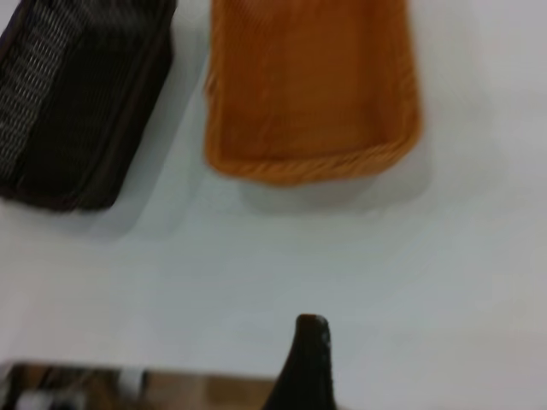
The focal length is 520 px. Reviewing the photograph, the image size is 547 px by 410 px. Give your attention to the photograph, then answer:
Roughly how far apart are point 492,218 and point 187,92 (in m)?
0.363

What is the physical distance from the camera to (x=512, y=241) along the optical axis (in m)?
0.453

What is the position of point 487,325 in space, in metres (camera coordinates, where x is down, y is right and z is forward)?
(0.097, 0.182, 0.436)

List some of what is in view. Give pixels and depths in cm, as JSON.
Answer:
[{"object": "black basket", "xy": [82, 102], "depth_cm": 64.9}, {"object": "brown basket", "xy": [311, 95], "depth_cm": 56.1}]

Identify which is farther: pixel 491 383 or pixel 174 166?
pixel 174 166

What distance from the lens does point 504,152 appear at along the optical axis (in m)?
0.483

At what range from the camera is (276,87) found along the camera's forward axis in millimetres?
578

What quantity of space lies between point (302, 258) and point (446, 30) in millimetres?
283

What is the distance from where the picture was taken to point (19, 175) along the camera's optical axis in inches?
24.88

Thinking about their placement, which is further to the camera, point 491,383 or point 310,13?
point 310,13

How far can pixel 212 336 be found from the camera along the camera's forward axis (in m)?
0.502

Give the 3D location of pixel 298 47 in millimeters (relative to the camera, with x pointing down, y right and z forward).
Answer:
(-183, 34, 589)

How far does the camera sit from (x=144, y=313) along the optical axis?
1.742 ft

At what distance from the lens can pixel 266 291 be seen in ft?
1.647

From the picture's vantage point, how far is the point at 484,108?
50.3 cm

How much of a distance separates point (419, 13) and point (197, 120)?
0.882 ft

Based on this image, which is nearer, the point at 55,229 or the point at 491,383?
the point at 491,383

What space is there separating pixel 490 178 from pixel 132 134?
0.370 m
